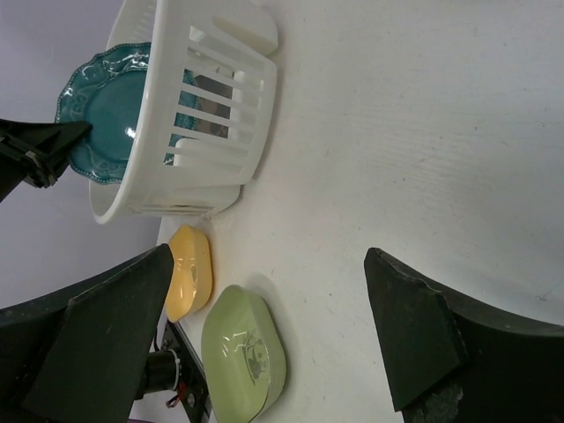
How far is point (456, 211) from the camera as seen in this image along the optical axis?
235 millimetres

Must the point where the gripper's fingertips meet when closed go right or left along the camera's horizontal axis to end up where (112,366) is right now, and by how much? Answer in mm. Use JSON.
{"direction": "left", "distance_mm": 43}

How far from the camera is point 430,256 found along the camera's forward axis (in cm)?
24.7

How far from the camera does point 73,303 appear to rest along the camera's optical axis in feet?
0.276

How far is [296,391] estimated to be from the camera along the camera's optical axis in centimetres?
34.7

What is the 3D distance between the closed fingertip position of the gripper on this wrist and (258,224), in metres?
0.295

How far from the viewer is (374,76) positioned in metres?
0.308

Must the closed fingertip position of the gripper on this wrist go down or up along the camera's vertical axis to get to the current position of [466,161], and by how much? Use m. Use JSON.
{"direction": "up", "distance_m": 0.054}

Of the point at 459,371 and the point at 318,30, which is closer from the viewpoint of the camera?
the point at 459,371

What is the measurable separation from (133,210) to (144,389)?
0.989 feet

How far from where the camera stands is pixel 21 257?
0.696 m

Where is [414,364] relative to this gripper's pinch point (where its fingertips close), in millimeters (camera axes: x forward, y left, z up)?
(-54, -43, -24)

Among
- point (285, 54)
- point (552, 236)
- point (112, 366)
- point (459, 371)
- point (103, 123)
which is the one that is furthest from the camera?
point (103, 123)

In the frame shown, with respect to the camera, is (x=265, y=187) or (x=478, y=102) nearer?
(x=478, y=102)

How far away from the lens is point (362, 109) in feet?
1.035

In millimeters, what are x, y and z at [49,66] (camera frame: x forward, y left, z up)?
(630, 430, 278)

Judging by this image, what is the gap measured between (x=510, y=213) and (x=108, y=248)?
2.585 feet

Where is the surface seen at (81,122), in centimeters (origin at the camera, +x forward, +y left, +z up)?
(45.1, 26.5, 12.5)

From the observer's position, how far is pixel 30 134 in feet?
1.411

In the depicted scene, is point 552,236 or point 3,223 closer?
point 552,236

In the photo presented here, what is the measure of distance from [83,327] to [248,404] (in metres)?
0.369

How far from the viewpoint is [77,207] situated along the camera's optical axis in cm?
72.2

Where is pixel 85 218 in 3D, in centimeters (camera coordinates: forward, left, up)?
(73.8, 42.3, -0.3)

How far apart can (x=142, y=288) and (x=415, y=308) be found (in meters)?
0.089

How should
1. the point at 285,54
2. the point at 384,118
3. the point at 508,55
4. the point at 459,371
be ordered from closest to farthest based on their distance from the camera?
the point at 459,371, the point at 508,55, the point at 384,118, the point at 285,54

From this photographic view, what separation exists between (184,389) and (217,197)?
1.072 feet

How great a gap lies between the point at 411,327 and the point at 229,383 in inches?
15.29
